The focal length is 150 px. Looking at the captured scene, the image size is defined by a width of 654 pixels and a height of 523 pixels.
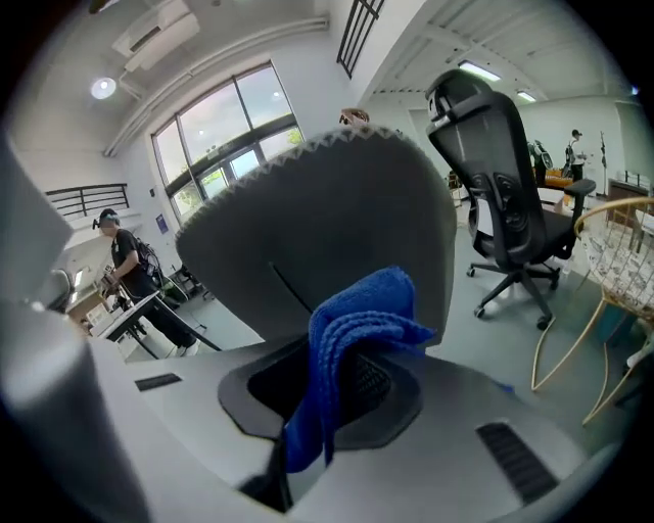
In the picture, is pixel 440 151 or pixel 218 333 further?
pixel 218 333

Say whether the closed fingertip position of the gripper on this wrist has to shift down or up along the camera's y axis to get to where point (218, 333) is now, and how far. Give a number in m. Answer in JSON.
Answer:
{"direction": "down", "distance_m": 0.753}

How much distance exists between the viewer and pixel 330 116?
7.556 ft

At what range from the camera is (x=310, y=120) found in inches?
90.39

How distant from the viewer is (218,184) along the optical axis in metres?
2.753

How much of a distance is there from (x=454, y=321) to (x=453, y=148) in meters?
0.866

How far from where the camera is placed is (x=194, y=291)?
3.091m

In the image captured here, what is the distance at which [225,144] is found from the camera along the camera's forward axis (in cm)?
242.9

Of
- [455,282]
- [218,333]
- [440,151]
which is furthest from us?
[218,333]

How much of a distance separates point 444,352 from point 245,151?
403.2 cm

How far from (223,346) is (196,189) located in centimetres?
345.6

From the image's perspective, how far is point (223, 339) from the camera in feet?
4.140

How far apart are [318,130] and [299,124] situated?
1.202 feet

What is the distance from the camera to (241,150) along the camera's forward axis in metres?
2.560

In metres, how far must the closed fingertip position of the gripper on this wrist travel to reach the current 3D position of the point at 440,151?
0.939

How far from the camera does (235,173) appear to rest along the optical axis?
9.000 feet

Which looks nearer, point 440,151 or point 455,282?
point 440,151

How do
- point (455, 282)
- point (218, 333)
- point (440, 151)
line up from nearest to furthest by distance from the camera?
1. point (440, 151)
2. point (455, 282)
3. point (218, 333)

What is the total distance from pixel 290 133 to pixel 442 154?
3152mm

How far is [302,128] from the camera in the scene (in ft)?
7.714

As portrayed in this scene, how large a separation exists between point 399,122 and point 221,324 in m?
4.641

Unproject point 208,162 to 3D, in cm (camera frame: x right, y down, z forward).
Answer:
(-257.7, -208.1, 251.5)

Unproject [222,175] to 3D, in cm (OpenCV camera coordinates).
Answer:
(-228.2, -180.9, 269.5)

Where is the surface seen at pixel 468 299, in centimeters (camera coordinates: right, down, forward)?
(85.9, 24.9, 74.3)

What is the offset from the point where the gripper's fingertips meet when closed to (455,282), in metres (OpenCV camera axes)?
(0.905, 0.111, 0.808)
